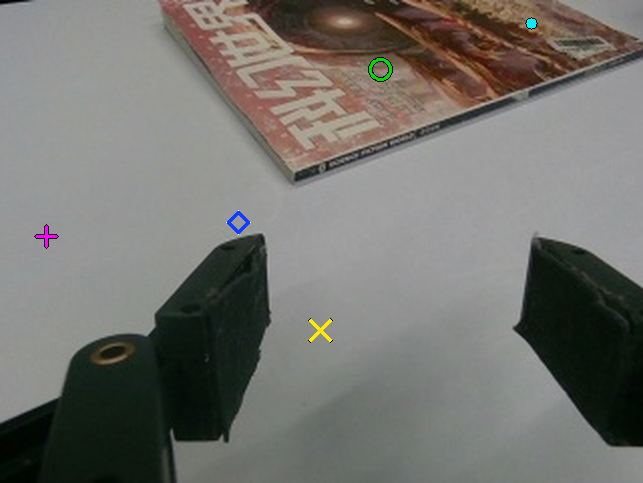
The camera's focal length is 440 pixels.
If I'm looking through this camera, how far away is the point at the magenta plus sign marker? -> approx. 17.1 cm
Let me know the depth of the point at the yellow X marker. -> approx. 14.1 cm
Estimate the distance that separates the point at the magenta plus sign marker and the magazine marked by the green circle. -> approx. 18.1 cm
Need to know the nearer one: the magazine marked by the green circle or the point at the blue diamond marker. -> the point at the blue diamond marker
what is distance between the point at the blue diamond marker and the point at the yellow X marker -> approx. 5.9 cm
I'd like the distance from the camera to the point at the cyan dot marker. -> approx. 28.8 cm
